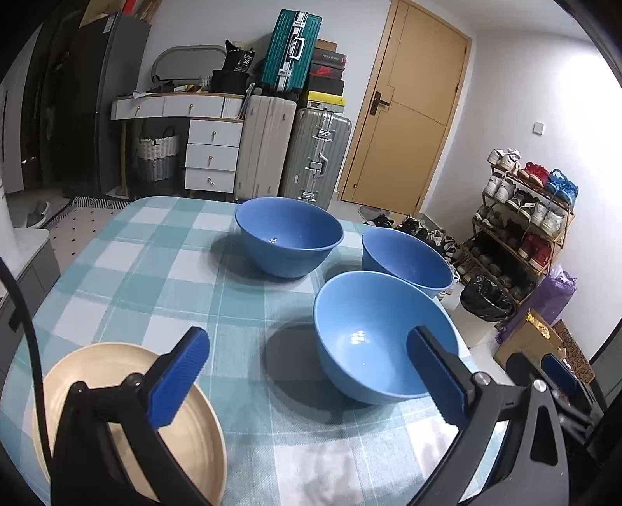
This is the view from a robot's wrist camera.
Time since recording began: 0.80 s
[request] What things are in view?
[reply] In view are three blue bowls, a cream plate, a checked tablecloth, suitcases, a white desk with drawers, a door, a shoe rack with shoes and a bin with a black liner.
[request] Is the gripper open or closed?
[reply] The gripper is open.
[request] So how far away from us is the surface at (x=275, y=171) in this picture (millimetres)?
[reply] Approx. 1430 mm
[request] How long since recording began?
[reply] It has been 0.80 s since recording began.
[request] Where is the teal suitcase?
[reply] The teal suitcase is on top of the grey suitcases.
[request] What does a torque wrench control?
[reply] How tightly a bolt is turned
[request] Given the beige plate at (x=184, y=442) and the surface at (x=274, y=446), return the one farther from the camera.
[reply] The surface at (x=274, y=446)
[request] Is the point at (x=155, y=271) at less than 700 mm from the camera?
[reply] Yes
